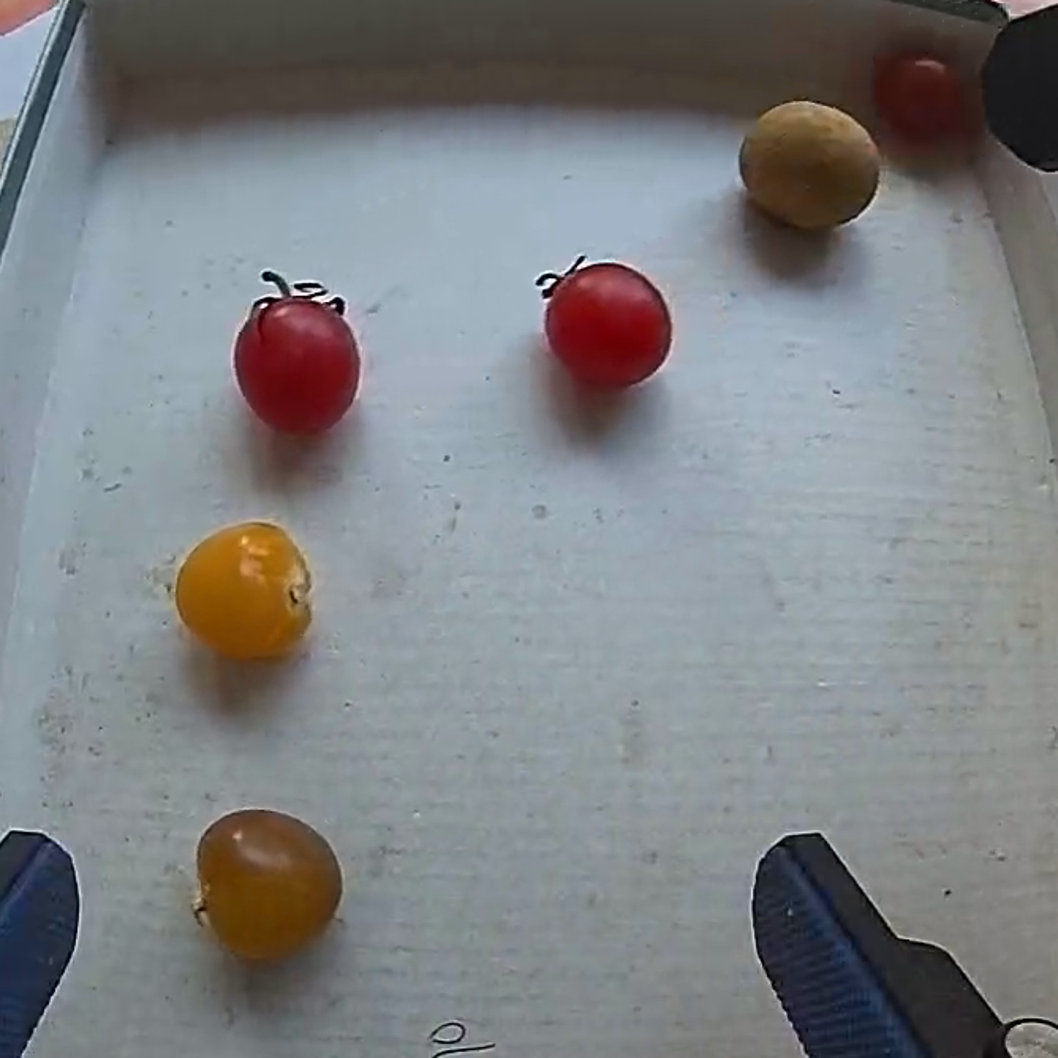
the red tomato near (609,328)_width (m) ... 0.02
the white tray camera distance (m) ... 0.16
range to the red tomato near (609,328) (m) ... 0.16
